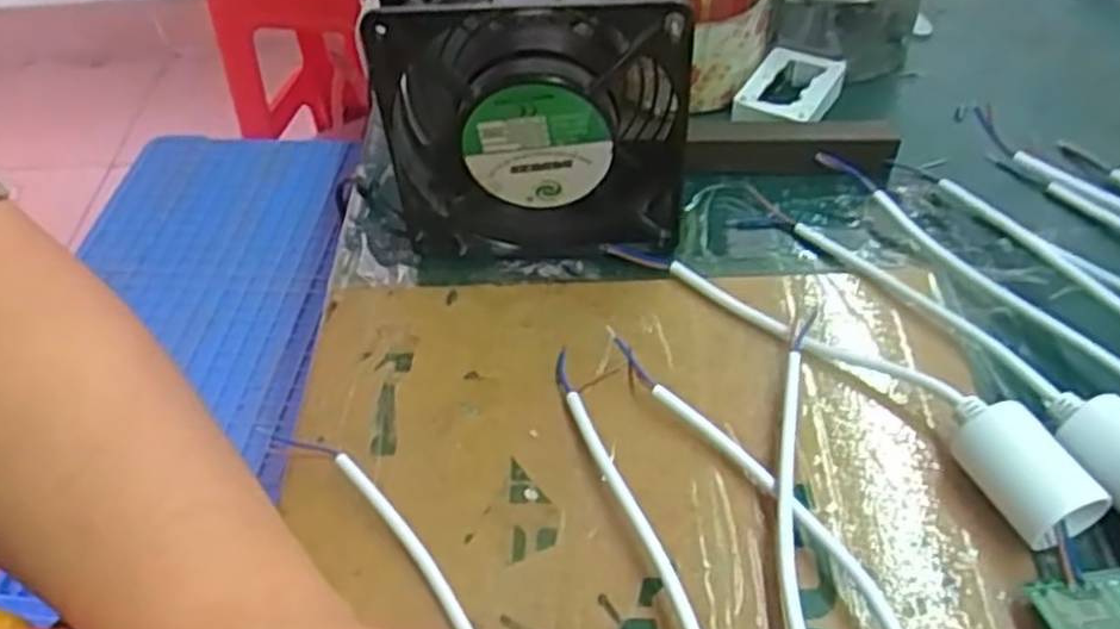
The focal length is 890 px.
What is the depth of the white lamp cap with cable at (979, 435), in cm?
33.8
